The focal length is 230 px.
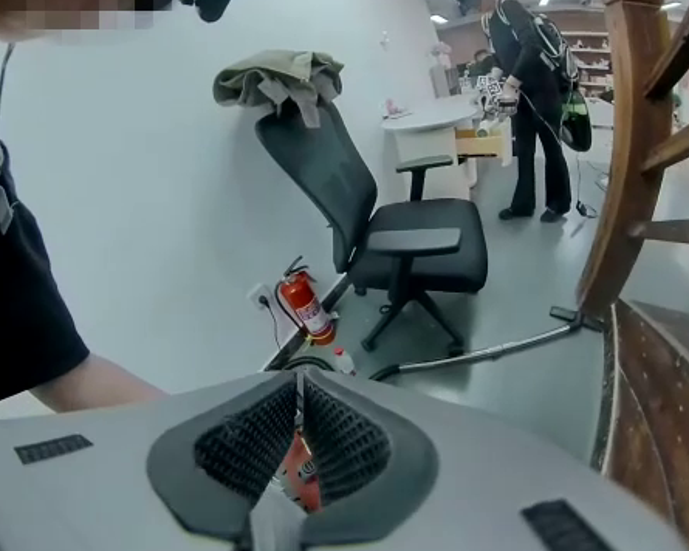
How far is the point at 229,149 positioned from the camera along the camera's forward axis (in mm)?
742

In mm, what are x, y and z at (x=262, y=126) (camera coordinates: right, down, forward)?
(-223, -432, 561)

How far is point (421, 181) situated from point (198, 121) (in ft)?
3.268

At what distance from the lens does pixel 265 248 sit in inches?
38.56

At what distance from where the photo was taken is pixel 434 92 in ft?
7.641

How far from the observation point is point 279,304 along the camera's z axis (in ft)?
3.640

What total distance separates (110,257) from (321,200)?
718mm

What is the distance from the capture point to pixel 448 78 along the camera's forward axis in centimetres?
233.1

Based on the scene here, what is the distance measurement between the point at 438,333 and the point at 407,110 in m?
1.615

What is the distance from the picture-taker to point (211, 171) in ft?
2.321

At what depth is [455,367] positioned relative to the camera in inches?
38.60

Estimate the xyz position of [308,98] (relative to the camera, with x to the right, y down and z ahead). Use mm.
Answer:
(-88, -541, 592)

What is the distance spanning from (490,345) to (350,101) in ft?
4.971

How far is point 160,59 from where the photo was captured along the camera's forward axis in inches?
17.14

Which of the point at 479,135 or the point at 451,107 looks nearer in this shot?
the point at 479,135

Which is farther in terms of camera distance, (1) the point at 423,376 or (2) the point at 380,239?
(1) the point at 423,376

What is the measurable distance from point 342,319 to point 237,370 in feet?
2.117

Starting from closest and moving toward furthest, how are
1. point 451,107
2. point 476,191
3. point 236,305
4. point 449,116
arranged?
point 236,305 < point 449,116 < point 451,107 < point 476,191

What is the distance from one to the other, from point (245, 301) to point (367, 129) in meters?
1.325

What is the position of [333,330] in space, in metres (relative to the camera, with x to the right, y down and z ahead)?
(-0.055, 0.306, 1.295)

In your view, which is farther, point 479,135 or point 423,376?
point 479,135

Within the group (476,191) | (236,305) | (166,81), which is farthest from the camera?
(476,191)

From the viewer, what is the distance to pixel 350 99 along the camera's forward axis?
4.006ft
